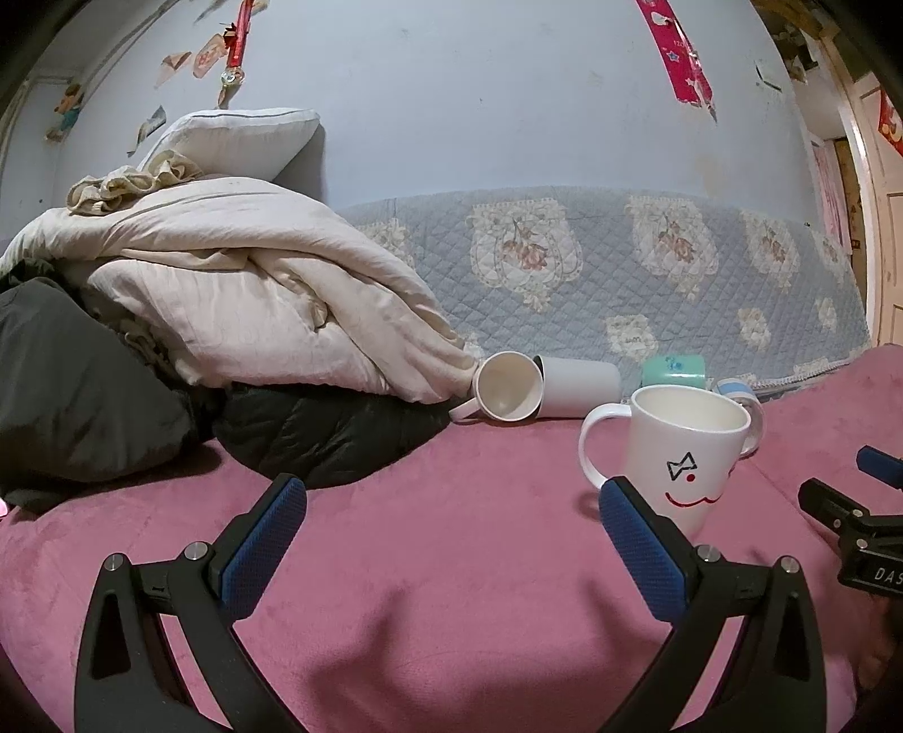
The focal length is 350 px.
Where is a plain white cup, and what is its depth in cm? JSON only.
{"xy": [506, 383], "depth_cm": 40.8}
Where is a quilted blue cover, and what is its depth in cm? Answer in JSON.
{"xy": [622, 278], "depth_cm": 52.0}
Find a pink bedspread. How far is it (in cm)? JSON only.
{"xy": [459, 591], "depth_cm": 17.2}
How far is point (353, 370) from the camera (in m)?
0.321
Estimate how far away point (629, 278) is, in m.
0.518
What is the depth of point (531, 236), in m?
0.544
